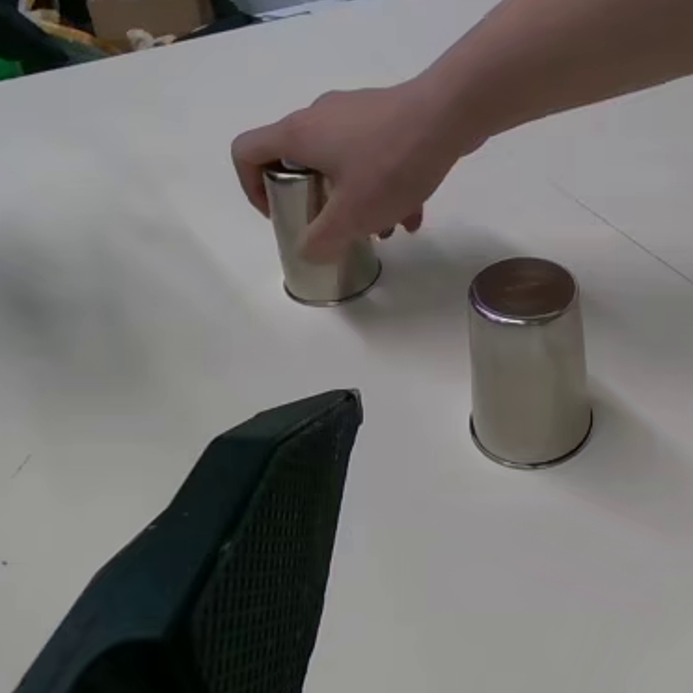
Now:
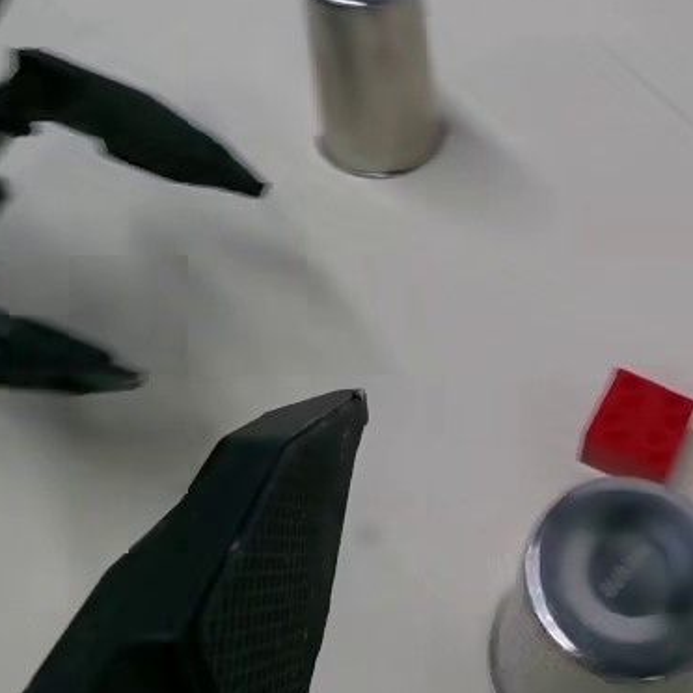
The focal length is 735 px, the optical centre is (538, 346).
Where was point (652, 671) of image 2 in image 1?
moved
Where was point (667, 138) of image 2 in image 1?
[582, 235]
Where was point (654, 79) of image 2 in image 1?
[575, 198]
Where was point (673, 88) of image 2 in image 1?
[590, 203]
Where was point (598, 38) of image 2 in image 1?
[535, 175]
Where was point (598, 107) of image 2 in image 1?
[531, 219]
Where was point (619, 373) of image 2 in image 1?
moved
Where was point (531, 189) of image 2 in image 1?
hidden
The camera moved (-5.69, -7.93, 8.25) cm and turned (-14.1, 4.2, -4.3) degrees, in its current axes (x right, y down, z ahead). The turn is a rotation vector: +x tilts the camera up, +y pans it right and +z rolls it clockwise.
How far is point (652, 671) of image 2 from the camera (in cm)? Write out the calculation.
Match in image 1: it moved, so can't triangulate
Depth ≈ 14.7 cm
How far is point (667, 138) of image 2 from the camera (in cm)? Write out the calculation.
Match in image 1: (582, 235)
Lens distortion: small
Without the rotation = (582, 235) rotated by (14.1, -4.2, 4.3) degrees = (545, 41)
Disparity in x = 545 - 667 = -122 px
Pixels from centre = 545 - 538 = 7 px
Depth = (focal length · move right - pixels from centre · move ahead) / disparity = (735 · (-5.69) - 7 · 8.25) / (-122) = (-4182.15 - 57.75) / (-122) = -4239.9 / (-122) = 34.8 cm
